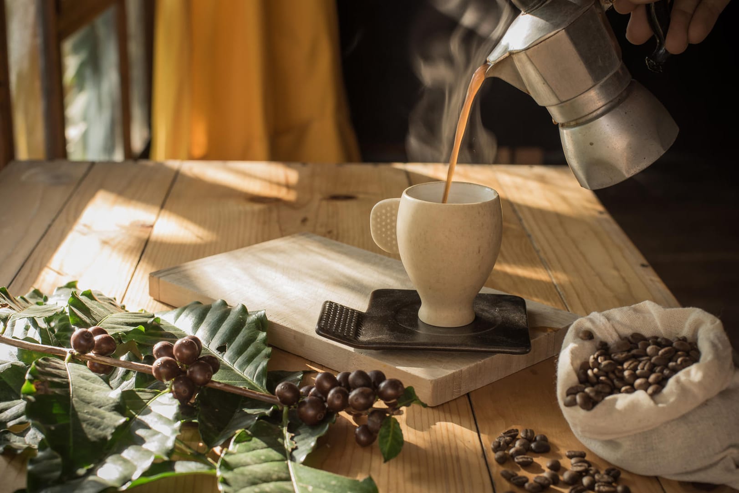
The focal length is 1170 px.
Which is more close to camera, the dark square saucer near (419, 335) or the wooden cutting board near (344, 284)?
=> the dark square saucer
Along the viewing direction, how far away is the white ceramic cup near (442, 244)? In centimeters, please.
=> 82.1 cm
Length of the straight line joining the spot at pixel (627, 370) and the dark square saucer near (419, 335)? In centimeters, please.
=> 15.9 cm
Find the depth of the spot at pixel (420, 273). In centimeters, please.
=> 84.3 cm
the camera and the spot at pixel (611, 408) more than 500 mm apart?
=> yes
